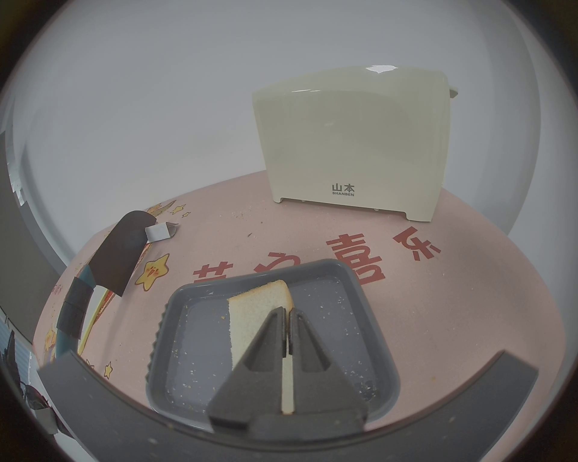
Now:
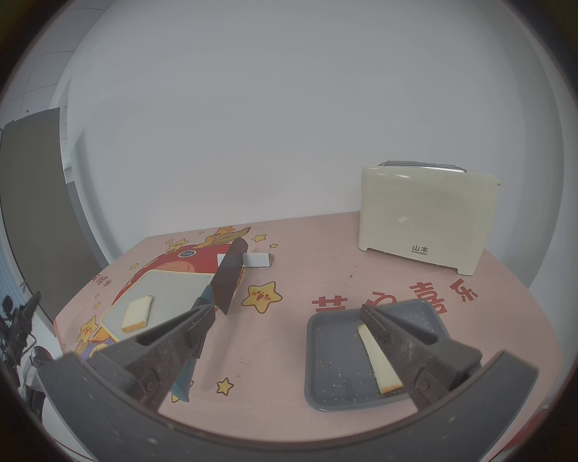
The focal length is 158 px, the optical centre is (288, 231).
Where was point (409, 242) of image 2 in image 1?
[327, 181]
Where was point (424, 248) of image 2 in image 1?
[349, 186]
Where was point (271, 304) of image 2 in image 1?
[157, 280]
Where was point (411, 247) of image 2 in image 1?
[330, 187]
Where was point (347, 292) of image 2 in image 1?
[237, 256]
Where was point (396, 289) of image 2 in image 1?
[305, 247]
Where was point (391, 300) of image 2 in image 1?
[293, 262]
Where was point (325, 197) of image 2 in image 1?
[250, 152]
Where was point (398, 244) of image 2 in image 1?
[313, 186]
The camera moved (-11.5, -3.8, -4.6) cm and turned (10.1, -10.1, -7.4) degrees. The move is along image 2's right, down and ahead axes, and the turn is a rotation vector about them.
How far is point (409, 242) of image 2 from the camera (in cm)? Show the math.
Match in image 1: (327, 181)
Lens distortion: too large to triangulate
Depth ≈ 21.8 cm
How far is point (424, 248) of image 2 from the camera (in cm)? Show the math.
Match in image 1: (349, 186)
Lens distortion: too large to triangulate
Depth ≈ 20.2 cm
